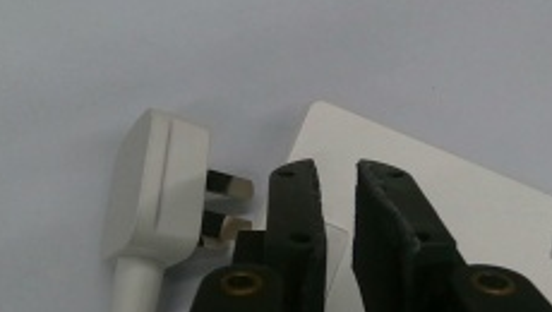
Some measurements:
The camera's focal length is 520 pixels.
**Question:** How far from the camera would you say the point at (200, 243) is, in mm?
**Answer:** about 144 mm

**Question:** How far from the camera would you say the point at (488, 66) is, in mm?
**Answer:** about 188 mm

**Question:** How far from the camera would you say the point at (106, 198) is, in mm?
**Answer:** about 155 mm

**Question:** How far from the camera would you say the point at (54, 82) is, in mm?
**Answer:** about 168 mm

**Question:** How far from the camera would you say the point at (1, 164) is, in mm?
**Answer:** about 156 mm

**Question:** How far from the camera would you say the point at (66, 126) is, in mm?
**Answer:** about 163 mm

